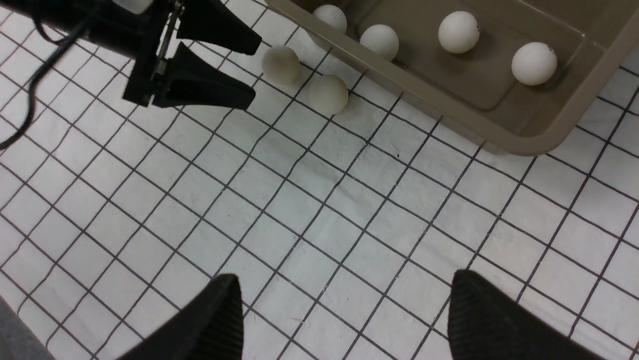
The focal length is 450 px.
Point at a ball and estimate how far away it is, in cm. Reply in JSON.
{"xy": [458, 34], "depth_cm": 45.0}
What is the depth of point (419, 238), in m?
0.420
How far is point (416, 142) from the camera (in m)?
0.451
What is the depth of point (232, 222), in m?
0.446
